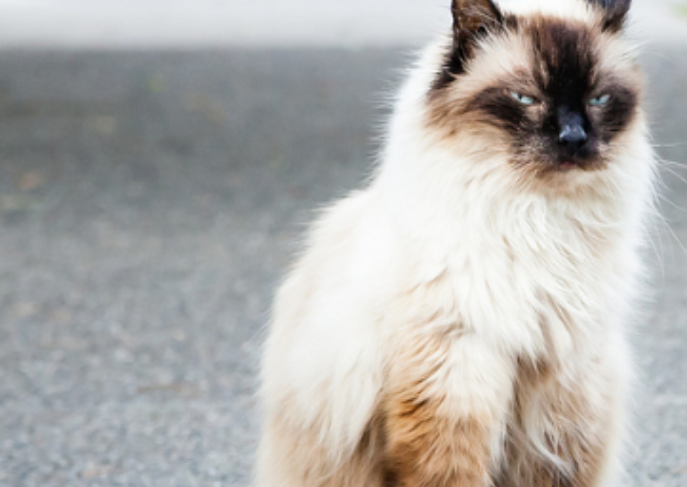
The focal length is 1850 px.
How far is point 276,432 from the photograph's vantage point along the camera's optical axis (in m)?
3.36

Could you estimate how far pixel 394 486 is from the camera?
3.16 meters

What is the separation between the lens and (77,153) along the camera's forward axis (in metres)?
8.43

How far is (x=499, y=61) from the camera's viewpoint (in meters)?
3.14

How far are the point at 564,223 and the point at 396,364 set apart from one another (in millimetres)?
383

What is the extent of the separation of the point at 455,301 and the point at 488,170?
0.23 metres

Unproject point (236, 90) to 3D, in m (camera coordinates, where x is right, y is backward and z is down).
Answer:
(-0.56, -9.90, -0.82)

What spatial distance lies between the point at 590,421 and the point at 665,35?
8324mm

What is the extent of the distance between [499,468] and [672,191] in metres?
4.82

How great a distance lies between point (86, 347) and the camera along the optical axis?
564 centimetres

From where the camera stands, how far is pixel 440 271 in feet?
10.2

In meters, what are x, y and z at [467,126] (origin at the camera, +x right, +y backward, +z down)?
(0.21, -3.14, -0.20)

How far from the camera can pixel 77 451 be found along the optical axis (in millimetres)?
4654

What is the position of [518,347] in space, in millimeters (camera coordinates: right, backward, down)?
(297, -3120, 176)

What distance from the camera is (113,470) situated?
4.49m

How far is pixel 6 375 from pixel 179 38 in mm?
6465

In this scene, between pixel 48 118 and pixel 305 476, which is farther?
pixel 48 118

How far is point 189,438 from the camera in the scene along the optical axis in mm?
4760

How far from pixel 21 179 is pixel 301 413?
489cm
